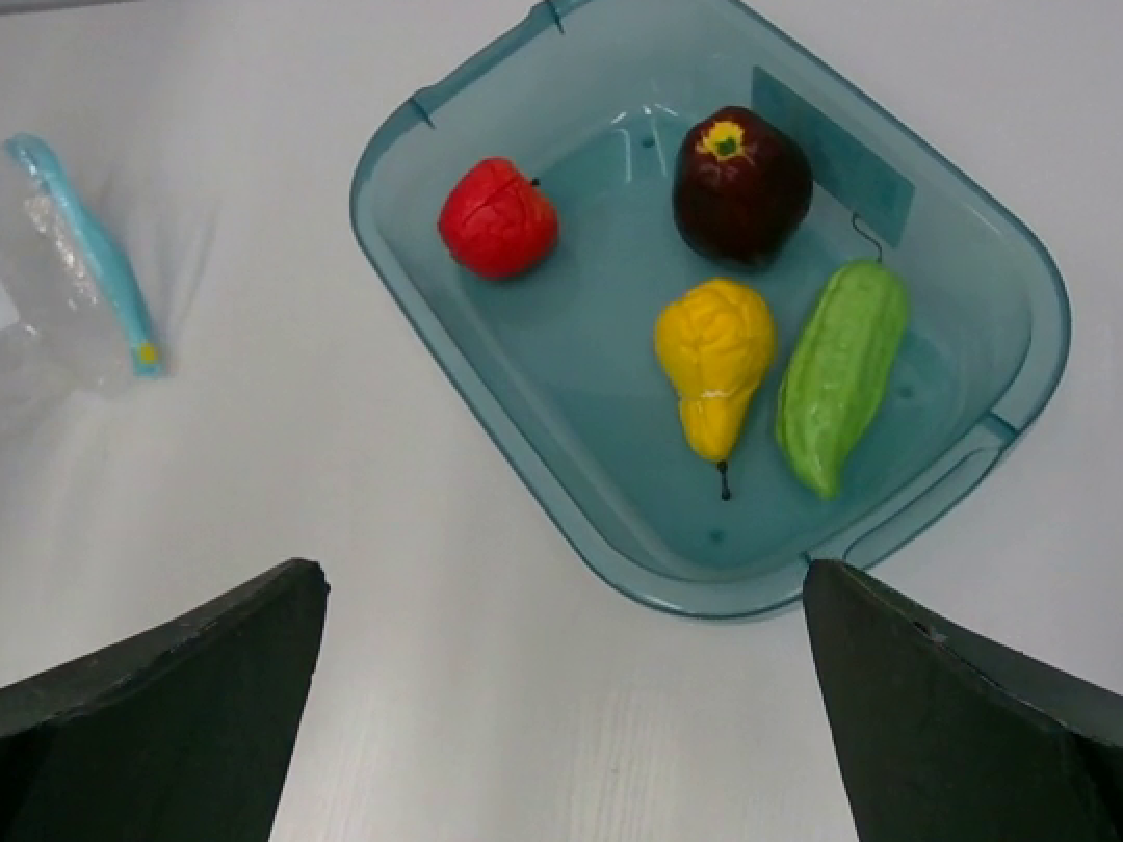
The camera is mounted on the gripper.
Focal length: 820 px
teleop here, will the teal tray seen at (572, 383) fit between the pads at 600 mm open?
Yes

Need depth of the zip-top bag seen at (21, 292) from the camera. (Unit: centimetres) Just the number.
62.4

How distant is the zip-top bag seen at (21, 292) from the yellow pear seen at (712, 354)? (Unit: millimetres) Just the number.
549

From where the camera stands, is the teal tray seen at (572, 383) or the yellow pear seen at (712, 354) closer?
yellow pear

